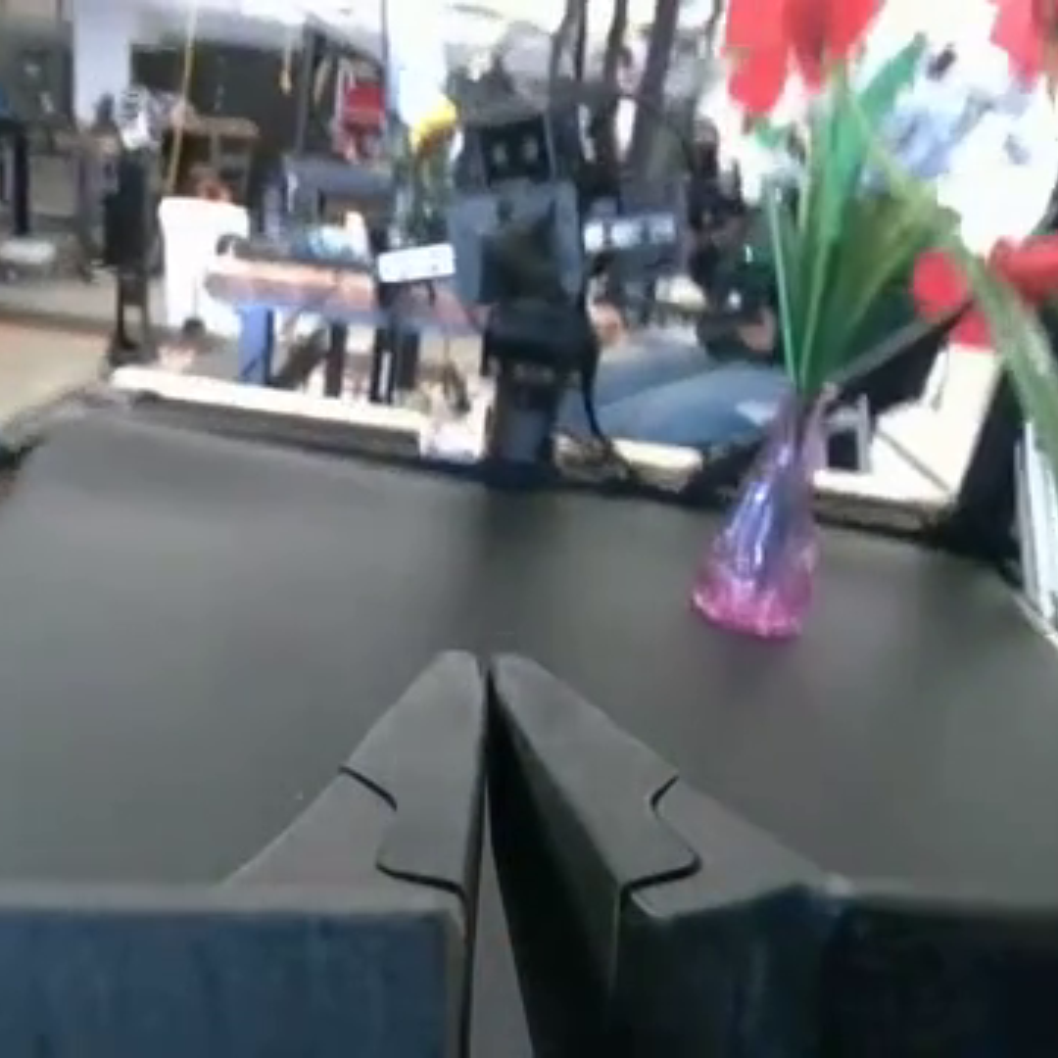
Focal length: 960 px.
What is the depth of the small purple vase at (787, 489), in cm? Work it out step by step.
Physical size ≈ 14.1 cm
Edge pixels: (741, 629), (817, 401)
Size in the image = √((817 - 741)² + (629 - 401)²) = 240 px
Depth = focal length × physical size / size in the image = 960 × 14.1 / 240 = 56.4 cm
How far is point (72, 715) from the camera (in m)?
0.424
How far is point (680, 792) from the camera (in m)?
0.072
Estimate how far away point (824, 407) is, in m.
0.550
